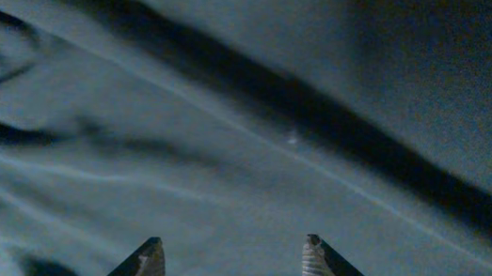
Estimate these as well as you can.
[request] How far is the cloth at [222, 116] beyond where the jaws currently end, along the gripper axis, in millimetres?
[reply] 82
